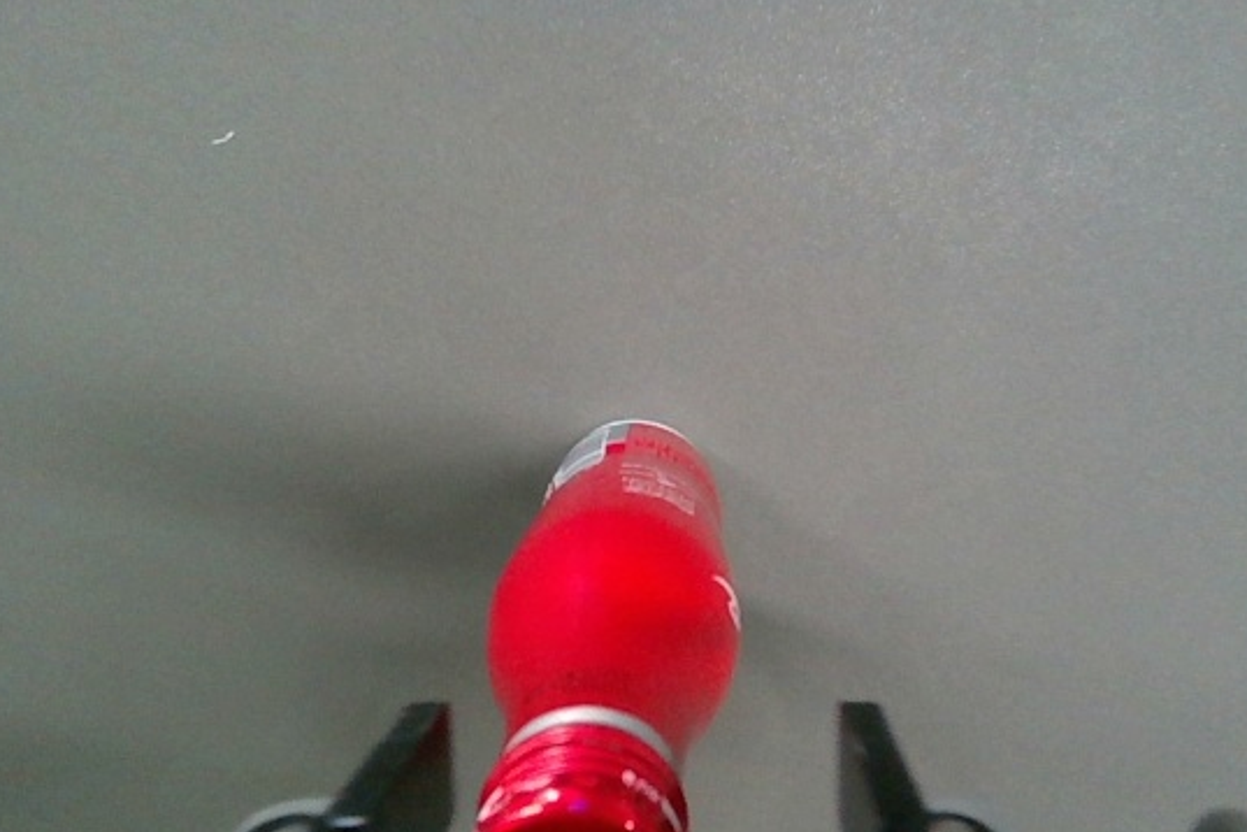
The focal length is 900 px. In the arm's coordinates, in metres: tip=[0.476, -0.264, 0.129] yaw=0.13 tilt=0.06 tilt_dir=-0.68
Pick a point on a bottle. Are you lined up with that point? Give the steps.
Bottle: at (614, 630)
Where the gripper would land: (632, 736)
Offset right in the image ≈ -0.001 m
Offset up in the image ≈ 0.026 m
Image right, in the arm's axes = (cos(yaw), sin(yaw)) = (cos(0.13), sin(0.13)) = (0.992, 0.130)
Image up, in the arm's axes = (-sin(yaw), cos(yaw)) = (-0.130, 0.992)
Move = offset right * image right + offset up * image up = -0.001 * (0.992, 0.130) + 0.026 * (-0.130, 0.992) = (-0.004, 0.026) m
Goal = tip + move = (0.476, -0.264) + (-0.004, 0.026) = (0.472, -0.238) m
Length of the move = sqrt((-0.004)^2 + 0.026^2) = 0.026 m
Lined up (within 0.02 m)? 0.026 >= 0.02, so no
